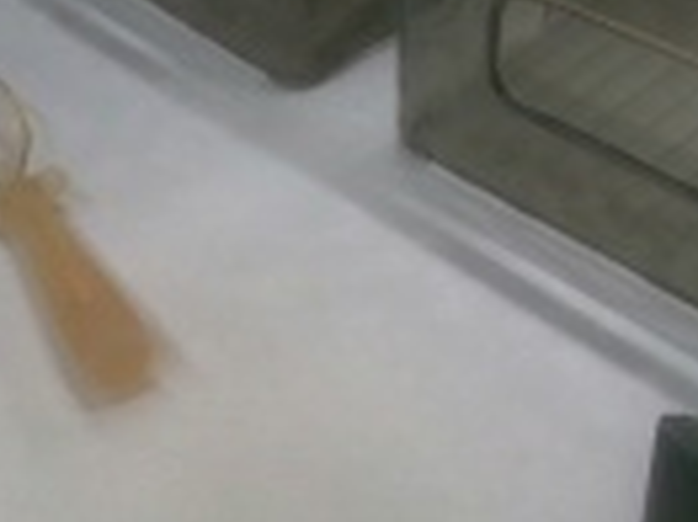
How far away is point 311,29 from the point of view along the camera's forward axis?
33.8 cm

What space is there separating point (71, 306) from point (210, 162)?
0.066 metres

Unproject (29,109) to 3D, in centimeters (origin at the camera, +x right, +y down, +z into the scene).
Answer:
(-9.7, -4.6, 34.7)

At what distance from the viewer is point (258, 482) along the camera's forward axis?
0.246 meters

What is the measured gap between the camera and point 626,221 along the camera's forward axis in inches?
10.98

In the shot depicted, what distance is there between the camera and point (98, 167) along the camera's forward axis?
325 millimetres

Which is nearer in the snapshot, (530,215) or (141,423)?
(141,423)

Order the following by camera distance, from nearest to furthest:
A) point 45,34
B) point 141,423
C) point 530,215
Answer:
point 141,423 → point 530,215 → point 45,34

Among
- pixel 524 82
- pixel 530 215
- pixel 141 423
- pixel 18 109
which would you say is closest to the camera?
pixel 141 423

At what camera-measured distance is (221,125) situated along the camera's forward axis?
33.8 centimetres

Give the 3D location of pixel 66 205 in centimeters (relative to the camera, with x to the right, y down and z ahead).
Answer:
(-7.8, -1.5, 31.4)

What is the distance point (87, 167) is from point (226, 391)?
0.310ft

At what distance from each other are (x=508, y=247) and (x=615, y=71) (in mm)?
55

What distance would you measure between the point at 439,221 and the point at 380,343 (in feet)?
0.146

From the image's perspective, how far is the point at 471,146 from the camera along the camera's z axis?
304 mm

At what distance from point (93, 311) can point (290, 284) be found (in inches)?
1.93

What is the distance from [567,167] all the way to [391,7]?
9.8 centimetres

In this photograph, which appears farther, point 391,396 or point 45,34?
point 45,34

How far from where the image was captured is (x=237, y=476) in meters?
0.247

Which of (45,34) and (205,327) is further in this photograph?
(45,34)

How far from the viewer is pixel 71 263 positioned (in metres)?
0.289

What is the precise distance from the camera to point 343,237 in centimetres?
30.2

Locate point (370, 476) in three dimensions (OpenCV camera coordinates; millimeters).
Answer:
(4, 46, 247)
